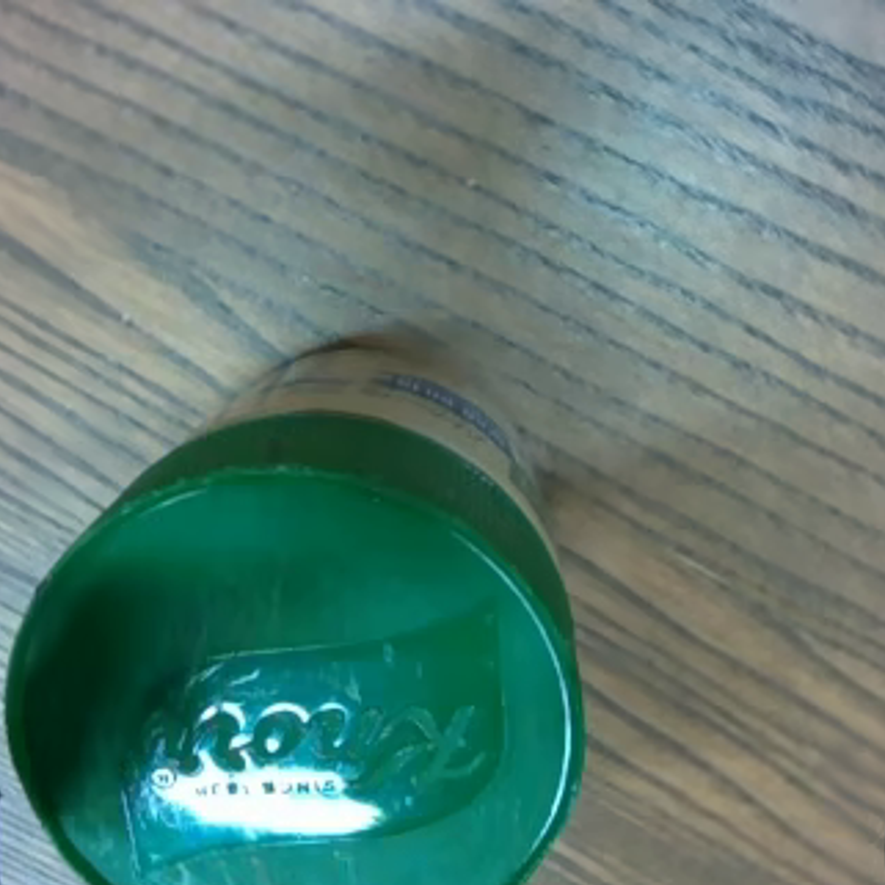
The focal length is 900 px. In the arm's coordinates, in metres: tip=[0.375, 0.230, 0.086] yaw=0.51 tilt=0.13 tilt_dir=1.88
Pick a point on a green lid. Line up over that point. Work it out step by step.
Green lid: pixel (296, 698)
Where the gripper would land: (460, 792)
Offset right in the picture: about -0.018 m
Offset up in the picture: about 0.011 m
Picture right, in the arm's axes = (cos(yaw), sin(yaw)) = (cos(0.51), sin(0.51)) = (0.873, 0.488)
Picture up, in the arm's axes = (-sin(yaw), cos(yaw)) = (-0.488, 0.873)
Move = offset right * picture right + offset up * picture up = -0.018 * (0.873, 0.488) + 0.011 * (-0.488, 0.873) = (-0.021, 0.001) m
Goal = tip + move = (0.375, 0.230) + (-0.021, 0.001) = (0.354, 0.231) m
Distance to move = sqrt((-0.021)^2 + 0.001^2) = 0.021 m
Lined up already (within 0.02 m)? 0.021 >= 0.02, so no
